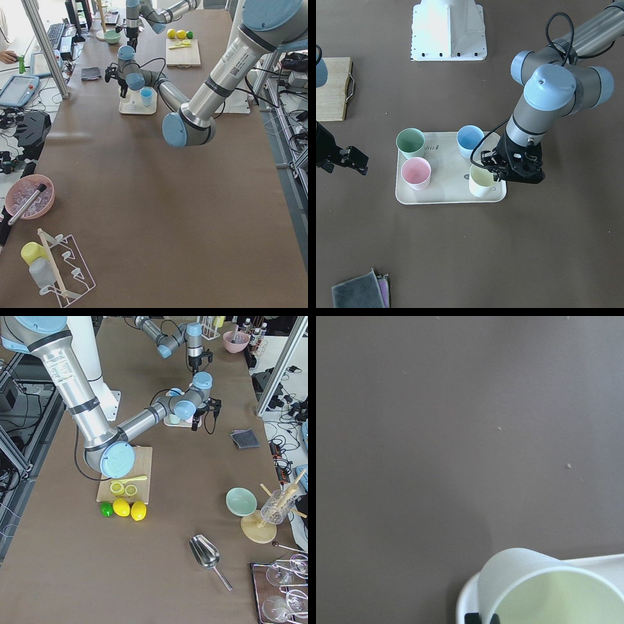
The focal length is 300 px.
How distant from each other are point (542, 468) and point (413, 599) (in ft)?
0.545

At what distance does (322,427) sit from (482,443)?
0.143 m

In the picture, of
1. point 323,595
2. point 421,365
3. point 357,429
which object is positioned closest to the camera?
point 323,595

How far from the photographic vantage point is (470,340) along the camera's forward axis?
0.302 meters

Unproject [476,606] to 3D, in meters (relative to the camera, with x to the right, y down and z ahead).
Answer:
(0.005, 0.116, 0.253)

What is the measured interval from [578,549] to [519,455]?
105 millimetres

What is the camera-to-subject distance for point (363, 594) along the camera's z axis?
0.782 ft

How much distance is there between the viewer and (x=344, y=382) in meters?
0.267

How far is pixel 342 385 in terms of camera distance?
26.6 cm

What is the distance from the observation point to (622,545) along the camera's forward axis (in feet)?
0.967

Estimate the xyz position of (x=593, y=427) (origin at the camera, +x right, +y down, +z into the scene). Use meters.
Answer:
(0.128, -0.044, 0.313)

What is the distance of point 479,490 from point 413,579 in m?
0.096

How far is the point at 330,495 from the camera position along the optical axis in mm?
247

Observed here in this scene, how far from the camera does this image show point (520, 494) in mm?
283

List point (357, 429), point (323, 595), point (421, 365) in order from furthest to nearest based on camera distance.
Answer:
point (421, 365)
point (357, 429)
point (323, 595)

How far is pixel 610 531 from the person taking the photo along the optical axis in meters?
0.295

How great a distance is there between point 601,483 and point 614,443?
0.154ft

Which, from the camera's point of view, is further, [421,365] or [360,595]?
[421,365]

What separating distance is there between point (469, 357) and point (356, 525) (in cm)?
19.1

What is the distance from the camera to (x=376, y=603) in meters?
0.239

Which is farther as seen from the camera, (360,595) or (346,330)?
(346,330)

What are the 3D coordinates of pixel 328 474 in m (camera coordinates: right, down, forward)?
(-0.120, 0.004, 0.250)

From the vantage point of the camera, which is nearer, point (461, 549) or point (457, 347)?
point (461, 549)
